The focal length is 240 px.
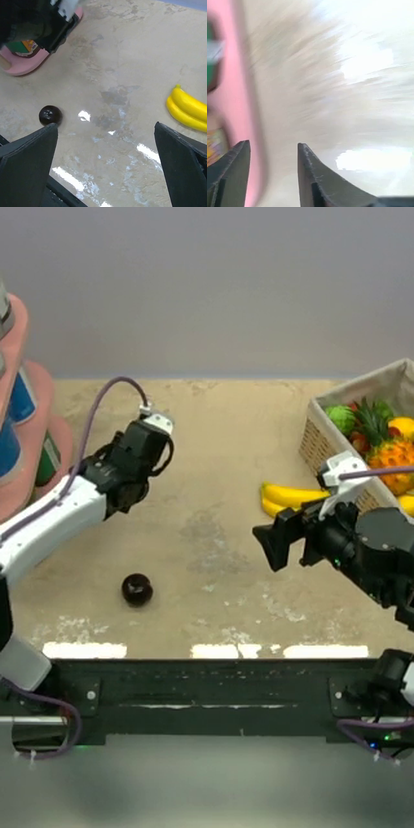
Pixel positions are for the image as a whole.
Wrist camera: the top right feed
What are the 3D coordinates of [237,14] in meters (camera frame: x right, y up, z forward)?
(-0.095, 0.117, 0.310)

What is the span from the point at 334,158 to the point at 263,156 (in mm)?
101

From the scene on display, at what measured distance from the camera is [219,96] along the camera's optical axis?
312 millimetres

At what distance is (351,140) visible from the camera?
26.7 cm

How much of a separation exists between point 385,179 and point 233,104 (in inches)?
7.68

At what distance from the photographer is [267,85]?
0.308 metres

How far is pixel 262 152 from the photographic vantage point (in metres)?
0.320

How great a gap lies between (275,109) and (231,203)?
0.705ft

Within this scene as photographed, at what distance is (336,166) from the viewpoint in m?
0.279

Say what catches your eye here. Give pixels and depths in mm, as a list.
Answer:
- pink board [245, 93]: 299 mm

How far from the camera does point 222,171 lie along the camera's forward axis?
9.2 centimetres

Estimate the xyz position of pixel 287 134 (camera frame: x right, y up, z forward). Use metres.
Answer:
(-0.029, -0.039, 0.303)

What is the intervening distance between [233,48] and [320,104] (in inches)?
5.06

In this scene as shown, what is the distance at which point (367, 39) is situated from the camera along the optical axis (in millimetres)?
248

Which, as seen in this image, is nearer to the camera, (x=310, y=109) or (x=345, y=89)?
(x=345, y=89)

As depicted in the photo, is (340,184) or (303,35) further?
(303,35)

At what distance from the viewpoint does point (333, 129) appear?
275 millimetres

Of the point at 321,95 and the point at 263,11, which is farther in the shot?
the point at 263,11
